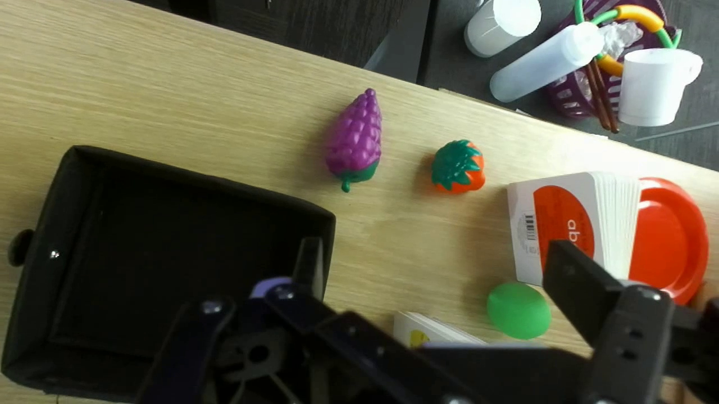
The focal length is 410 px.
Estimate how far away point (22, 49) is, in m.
0.290
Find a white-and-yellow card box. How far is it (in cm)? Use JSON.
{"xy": [429, 331], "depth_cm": 29.3}
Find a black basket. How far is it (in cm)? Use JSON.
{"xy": [169, 242], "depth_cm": 30.5}
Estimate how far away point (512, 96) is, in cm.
63.0
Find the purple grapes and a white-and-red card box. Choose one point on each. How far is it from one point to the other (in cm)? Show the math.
Purple grapes: pixel (359, 137), depth ~ 30.7 cm
White-and-red card box: pixel (553, 219), depth ~ 33.3 cm
Difference in the image plane ~ 16.9 cm
Depth difference = 33.3 - 30.7 = 2.6 cm
Straight-line distance = sqrt(difference in the image plane**2 + depth difference**2) = sqrt(16.9**2 + 2.6**2) = 17.1 cm
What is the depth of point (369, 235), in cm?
35.2
